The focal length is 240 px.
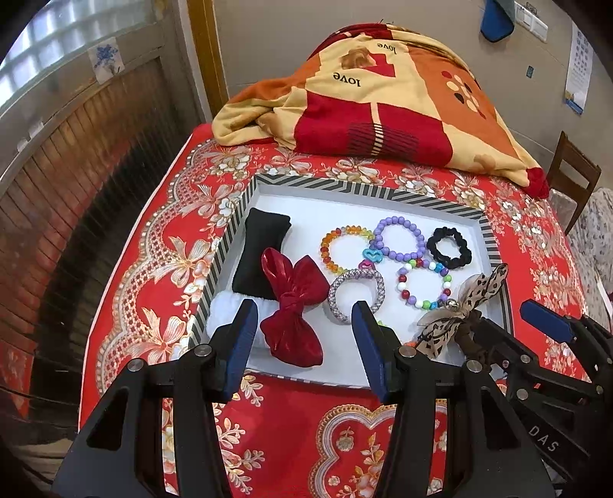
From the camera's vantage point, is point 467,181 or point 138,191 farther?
point 138,191

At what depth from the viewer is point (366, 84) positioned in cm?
35.9

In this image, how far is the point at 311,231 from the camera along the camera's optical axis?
0.927 feet

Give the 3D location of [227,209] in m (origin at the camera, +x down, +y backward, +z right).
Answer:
(-0.057, -0.308, -0.104)

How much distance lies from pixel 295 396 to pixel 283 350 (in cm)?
6.1

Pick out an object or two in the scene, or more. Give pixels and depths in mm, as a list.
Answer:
- striped tray [245, 199]: 275 mm
- red velvet bow [295, 303]: 190 mm

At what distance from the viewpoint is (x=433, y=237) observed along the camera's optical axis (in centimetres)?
26.5

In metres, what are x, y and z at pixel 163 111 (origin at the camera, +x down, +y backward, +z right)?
(-0.340, -0.428, -0.340)

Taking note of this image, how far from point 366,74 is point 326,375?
0.500m

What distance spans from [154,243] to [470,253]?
42.0 centimetres

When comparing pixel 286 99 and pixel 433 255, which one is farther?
pixel 286 99

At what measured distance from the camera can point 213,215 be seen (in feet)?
0.994

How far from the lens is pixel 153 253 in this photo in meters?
0.271

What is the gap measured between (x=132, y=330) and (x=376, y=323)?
270 mm

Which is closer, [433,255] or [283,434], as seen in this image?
[283,434]

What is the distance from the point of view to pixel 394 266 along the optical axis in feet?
0.840

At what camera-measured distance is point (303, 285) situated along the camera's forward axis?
20.9 centimetres

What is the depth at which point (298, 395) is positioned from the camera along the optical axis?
0.614ft
